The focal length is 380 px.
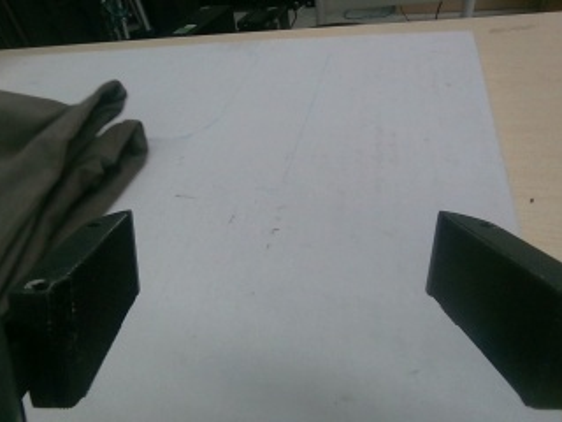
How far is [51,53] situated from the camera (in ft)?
1.670

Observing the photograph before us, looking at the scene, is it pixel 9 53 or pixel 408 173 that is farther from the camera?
pixel 9 53

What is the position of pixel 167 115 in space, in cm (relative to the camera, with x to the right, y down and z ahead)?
(-9.9, -8.3, 32.4)

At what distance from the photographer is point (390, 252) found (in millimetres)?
191

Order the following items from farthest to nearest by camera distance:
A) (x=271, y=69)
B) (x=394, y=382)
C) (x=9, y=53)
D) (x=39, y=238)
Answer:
(x=9, y=53), (x=271, y=69), (x=39, y=238), (x=394, y=382)

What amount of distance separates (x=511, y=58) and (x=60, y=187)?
1.203 feet

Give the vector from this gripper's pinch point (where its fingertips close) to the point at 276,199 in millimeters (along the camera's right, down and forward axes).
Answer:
(-2, -13, 115)

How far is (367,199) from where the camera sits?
21.9 cm

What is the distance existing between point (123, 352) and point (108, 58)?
412mm

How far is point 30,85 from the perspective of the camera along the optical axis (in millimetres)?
429

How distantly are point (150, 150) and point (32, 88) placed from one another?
0.820ft

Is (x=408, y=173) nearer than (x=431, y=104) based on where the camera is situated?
Yes

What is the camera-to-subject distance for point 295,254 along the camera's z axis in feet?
0.643

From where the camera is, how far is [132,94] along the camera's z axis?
367 millimetres

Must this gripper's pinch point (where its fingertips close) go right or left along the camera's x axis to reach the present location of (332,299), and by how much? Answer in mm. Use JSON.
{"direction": "right", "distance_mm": 24}

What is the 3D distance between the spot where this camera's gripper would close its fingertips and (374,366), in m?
0.076

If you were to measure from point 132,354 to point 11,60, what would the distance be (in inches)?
21.72

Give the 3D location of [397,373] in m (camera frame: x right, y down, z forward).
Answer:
(0.044, 0.062, 0.148)

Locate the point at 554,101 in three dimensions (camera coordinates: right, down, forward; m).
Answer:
(0.190, -0.077, 0.283)

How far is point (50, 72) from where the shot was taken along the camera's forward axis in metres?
0.450

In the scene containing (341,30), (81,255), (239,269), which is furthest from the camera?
(341,30)

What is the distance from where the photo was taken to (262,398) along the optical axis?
0.477ft

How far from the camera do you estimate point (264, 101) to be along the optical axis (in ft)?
1.049

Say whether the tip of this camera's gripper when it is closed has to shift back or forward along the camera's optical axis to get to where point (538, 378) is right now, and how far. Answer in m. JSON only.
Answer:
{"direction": "back", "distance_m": 0.040}

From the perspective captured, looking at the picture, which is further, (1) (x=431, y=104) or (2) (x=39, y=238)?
(1) (x=431, y=104)

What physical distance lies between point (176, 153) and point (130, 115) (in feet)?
0.303

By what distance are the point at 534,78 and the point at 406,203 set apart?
0.183 metres
